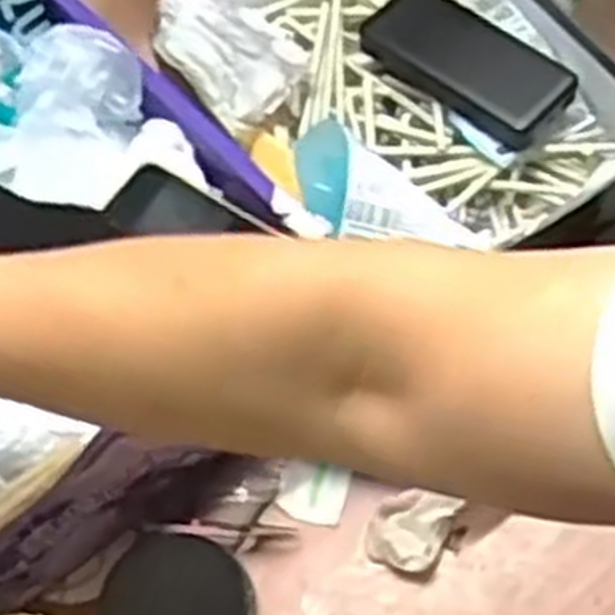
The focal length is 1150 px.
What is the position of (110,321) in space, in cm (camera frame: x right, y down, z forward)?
(-6.8, 0.6, 41.5)

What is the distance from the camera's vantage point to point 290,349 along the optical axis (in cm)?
38.3

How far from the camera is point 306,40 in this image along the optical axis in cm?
89.3

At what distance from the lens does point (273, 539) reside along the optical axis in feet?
2.44

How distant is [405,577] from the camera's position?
0.71m

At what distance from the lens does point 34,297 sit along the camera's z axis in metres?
0.43

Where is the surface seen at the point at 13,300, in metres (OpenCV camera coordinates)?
(-0.106, -0.002, 0.438)

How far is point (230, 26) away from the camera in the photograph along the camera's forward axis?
0.83 m

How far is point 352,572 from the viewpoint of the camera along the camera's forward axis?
726 millimetres

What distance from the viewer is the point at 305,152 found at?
75.2 centimetres

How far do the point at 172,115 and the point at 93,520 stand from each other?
0.844 feet

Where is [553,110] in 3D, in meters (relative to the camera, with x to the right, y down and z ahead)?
(0.176, -0.139, 0.814)

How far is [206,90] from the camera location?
2.694 feet

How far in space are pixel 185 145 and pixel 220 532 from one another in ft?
0.81
